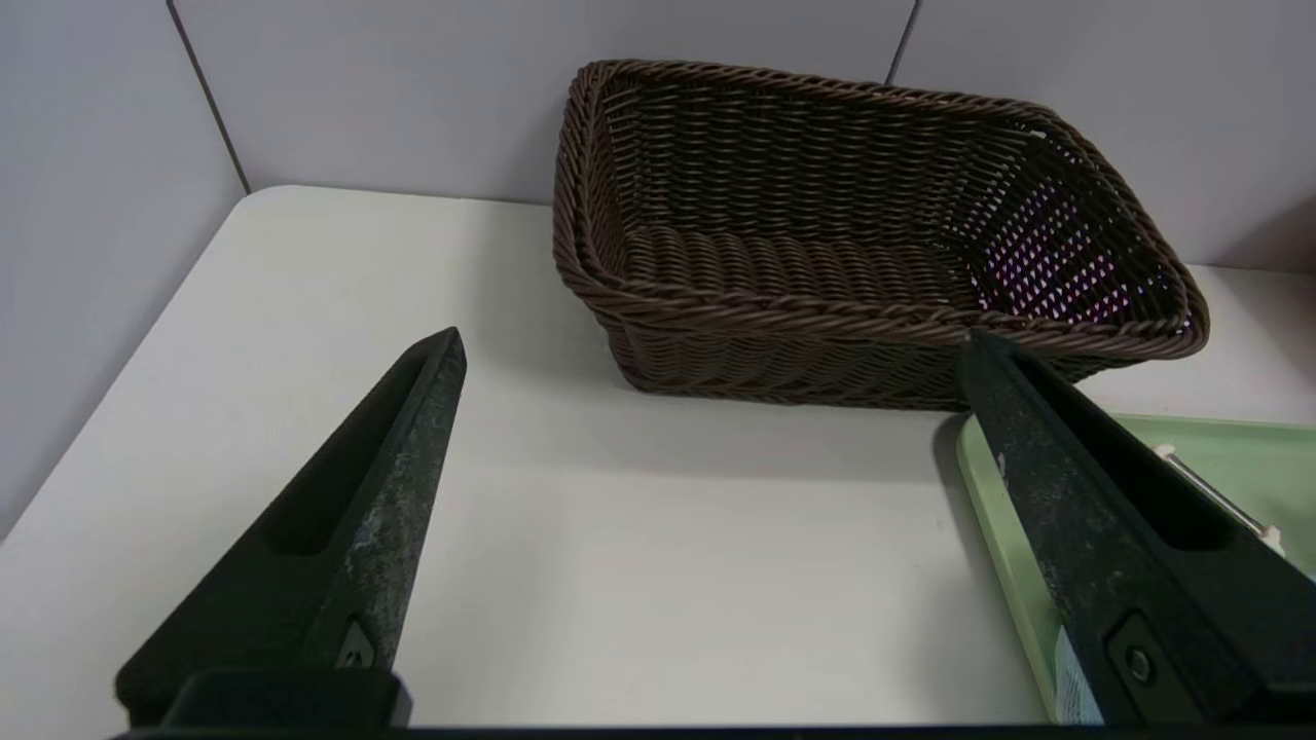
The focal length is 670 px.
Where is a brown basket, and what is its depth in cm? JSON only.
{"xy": [874, 247], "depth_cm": 43.9}
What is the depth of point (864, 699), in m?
0.266
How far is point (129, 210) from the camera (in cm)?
33.8
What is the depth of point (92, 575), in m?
0.267
